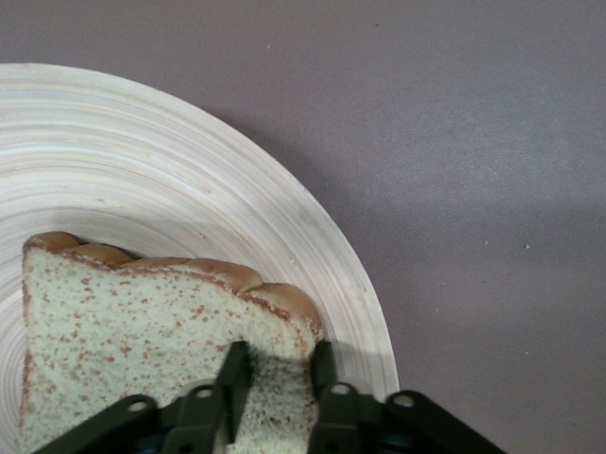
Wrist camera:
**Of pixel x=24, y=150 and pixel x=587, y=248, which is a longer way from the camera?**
Looks like pixel x=587, y=248.

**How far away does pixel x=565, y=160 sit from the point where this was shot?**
Roughly 0.182 m from the viewpoint.

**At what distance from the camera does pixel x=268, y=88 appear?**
Roughly 0.179 m.

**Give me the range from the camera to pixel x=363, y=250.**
Roughly 0.186 m from the viewpoint.

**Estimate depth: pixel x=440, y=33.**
About 0.177 m from the camera.

